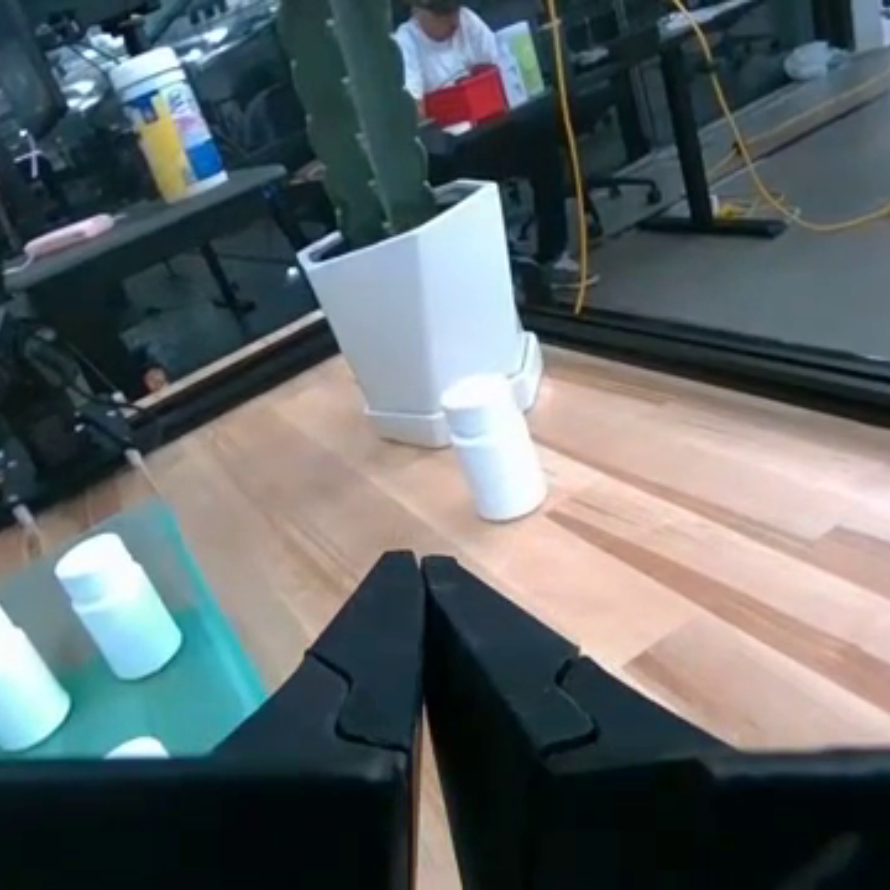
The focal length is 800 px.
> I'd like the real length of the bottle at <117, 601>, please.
I'd put the bottle at <117, 601> at 0.08 m.
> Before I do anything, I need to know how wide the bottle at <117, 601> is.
Approximately 0.04 m.
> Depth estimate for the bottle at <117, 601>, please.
About 0.41 m.
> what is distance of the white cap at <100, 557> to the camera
Maybe 0.41 m.
